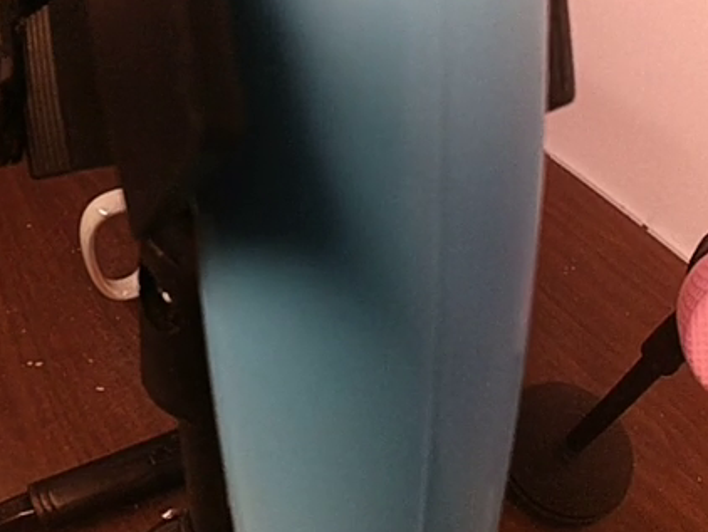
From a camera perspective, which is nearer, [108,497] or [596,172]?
[108,497]

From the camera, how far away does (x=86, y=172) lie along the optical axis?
0.490 metres

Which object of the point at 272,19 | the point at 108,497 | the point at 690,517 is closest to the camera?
the point at 272,19

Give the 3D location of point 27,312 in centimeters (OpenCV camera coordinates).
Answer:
(-24.4, 3.7, 37.8)

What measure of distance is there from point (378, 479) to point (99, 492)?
292mm

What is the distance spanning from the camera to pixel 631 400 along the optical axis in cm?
30.4

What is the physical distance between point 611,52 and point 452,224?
0.637m

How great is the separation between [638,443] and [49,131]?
44.6 cm

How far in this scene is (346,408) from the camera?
47mm

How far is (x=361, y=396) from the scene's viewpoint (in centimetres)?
4.7

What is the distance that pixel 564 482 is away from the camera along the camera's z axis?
0.346 meters

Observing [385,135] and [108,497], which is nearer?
[385,135]

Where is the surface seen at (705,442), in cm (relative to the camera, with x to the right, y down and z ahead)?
(29.4, 15.1, 40.1)

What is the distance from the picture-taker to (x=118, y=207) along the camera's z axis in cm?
32.3

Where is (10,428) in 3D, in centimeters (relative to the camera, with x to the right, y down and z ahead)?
(-22.4, 10.8, 31.6)

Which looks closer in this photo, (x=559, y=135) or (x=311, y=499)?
(x=311, y=499)

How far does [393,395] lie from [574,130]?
671 mm

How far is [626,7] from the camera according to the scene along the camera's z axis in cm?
52.7

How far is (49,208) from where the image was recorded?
45.1cm

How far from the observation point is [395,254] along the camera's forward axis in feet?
0.141

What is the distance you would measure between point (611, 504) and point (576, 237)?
0.292 m

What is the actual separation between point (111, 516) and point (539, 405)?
0.295m

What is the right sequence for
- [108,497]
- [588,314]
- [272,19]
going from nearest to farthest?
1. [272,19]
2. [108,497]
3. [588,314]
